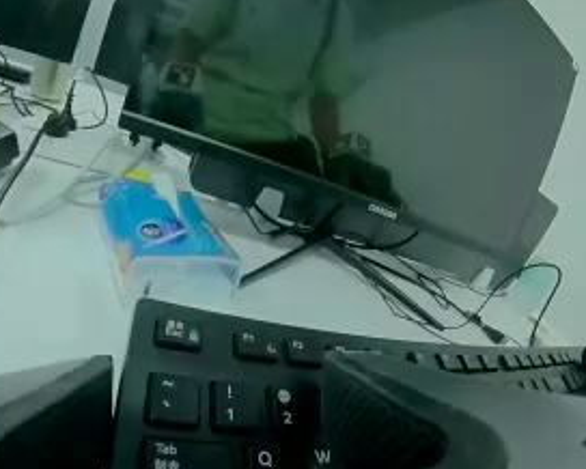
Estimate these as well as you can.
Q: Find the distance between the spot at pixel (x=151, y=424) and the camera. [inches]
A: Approx. 3.4 in.
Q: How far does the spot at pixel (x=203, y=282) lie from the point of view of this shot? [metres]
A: Approx. 0.251 m.
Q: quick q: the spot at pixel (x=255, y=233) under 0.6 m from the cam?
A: Yes.
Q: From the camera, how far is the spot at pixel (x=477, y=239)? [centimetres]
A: Approx. 47.4 cm.
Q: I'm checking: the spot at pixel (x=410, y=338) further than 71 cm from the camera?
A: No.
